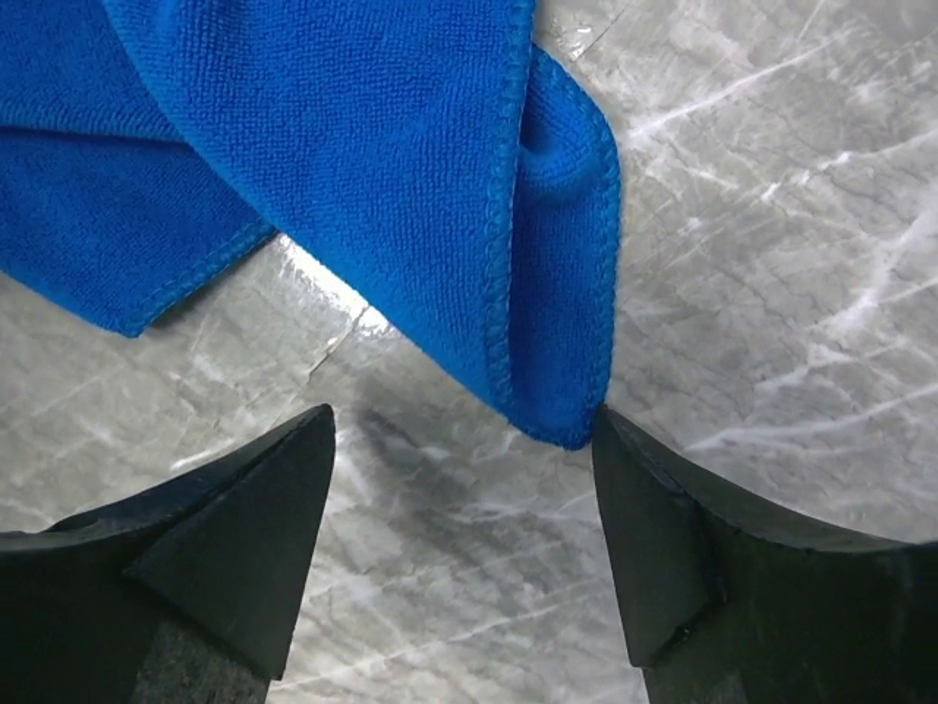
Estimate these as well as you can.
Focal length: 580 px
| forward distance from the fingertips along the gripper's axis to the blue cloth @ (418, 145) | 1.2 in. |
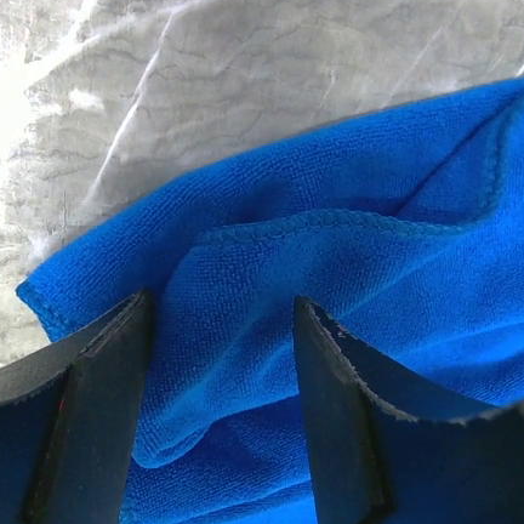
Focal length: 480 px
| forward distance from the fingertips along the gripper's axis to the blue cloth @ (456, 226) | 0.7 in. |
